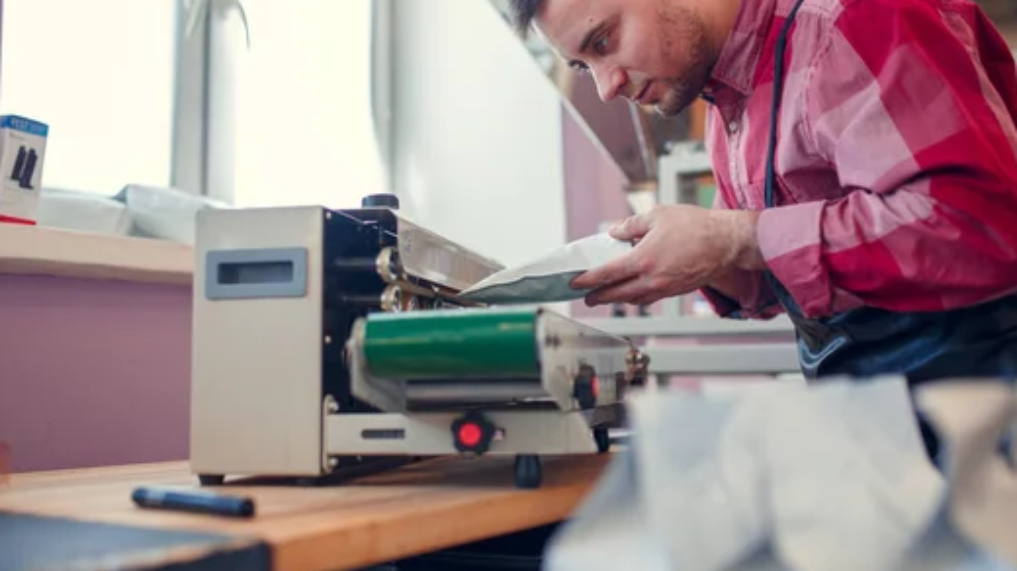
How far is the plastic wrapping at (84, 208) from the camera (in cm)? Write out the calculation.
Edge pixels: (38, 207), (131, 218)
Real size across the line of sight ~ 13.8 cm
Size in the image = sqrt((131 - 38)**2 + (218 - 207)**2) = 94 px
Focal length ~ 1000 px
Distance = focal length * real size / size in the image = 1000 * 13.8 / 94 = 146.8 cm
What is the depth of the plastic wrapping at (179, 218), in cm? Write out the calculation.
Edge pixels: (123, 188), (226, 207)
Real size across the line of sight ~ 15.9 cm
Size in the image = sqrt((226 - 123)**2 + (207 - 188)**2) = 105 px
Distance = focal length * real size / size in the image = 1000 * 15.9 / 105 = 151.4 cm
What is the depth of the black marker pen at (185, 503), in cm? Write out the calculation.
Edge pixels: (130, 494), (255, 508)
Real size across the line of sight ~ 8.9 cm
Size in the image = sqrt((255 - 130)**2 + (508 - 494)**2) = 126 px
Distance = focal length * real size / size in the image = 1000 * 8.9 / 126 = 70.6 cm
